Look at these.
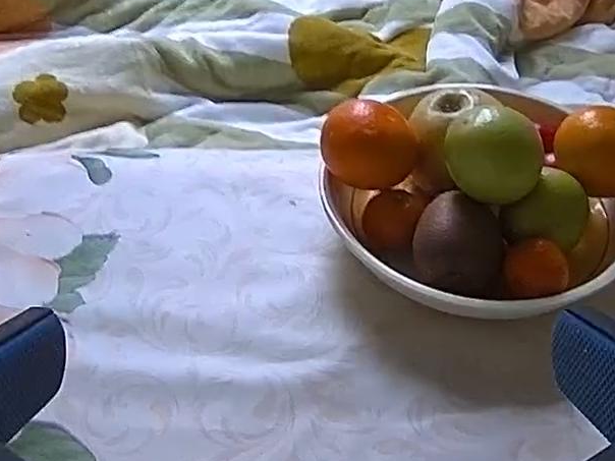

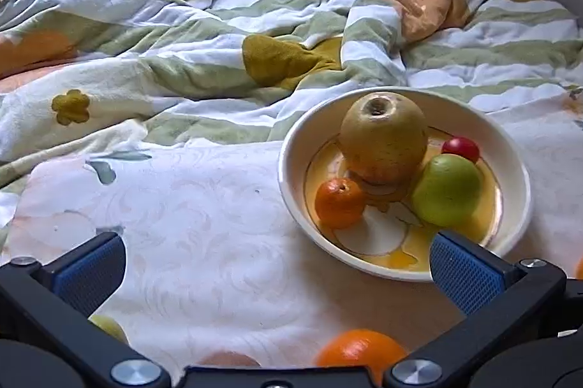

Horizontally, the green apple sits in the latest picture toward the right.
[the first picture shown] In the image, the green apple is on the right.
